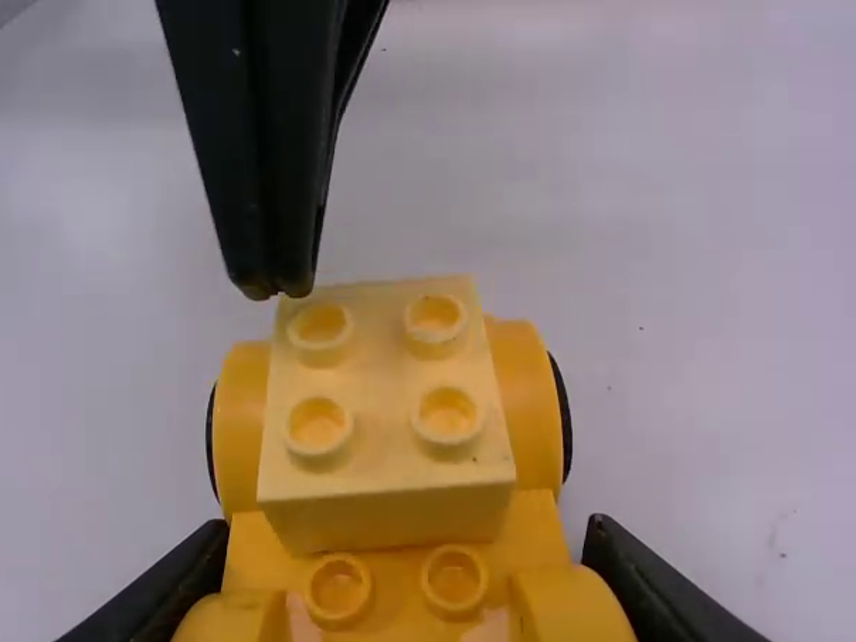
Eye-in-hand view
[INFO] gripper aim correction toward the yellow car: 2 cm right, 1 cm up
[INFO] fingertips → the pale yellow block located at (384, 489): 3 cm
